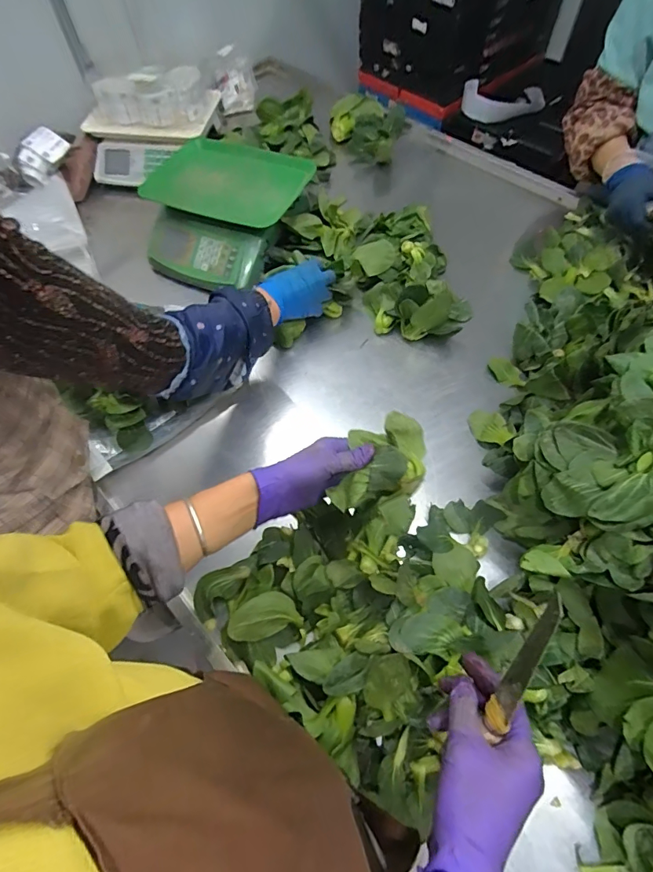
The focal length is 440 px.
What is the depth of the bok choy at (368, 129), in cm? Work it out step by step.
Edges: (329, 124), (407, 124)
Actual size ~ 19.5 cm
Size in the image = 407 - 329 = 78 px
Distance = focal length * actual size / size in the image = 440 * 19.5 / 78 = 110.0 cm
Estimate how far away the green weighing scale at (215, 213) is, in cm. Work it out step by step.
Edges: (138, 188), (304, 188)
Actual size ~ 33.4 cm
Size in the image = 304 - 138 = 166 px
Distance = focal length * actual size / size in the image = 440 * 33.4 / 166 = 88.5 cm
